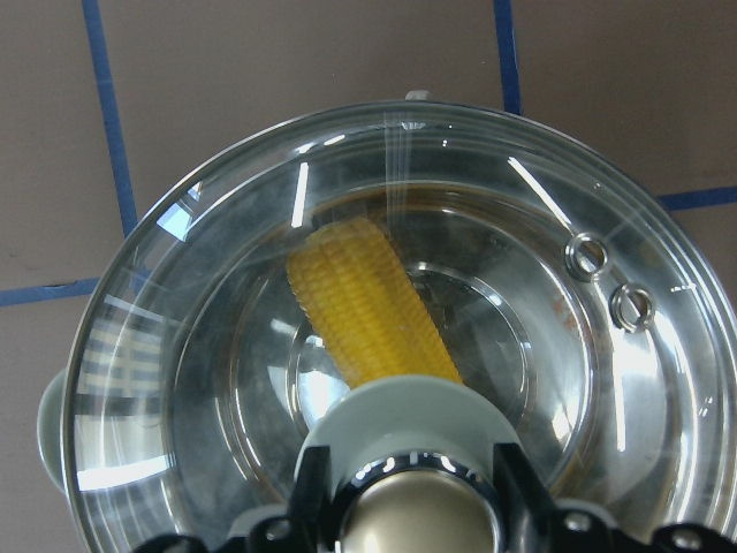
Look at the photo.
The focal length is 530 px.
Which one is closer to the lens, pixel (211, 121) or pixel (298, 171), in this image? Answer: pixel (298, 171)
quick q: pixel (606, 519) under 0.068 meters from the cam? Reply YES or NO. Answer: NO
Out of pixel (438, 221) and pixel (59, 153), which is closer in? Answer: pixel (438, 221)
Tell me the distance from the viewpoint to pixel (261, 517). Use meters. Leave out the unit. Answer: 0.11
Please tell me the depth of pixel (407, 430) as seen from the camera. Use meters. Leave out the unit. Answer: 0.15
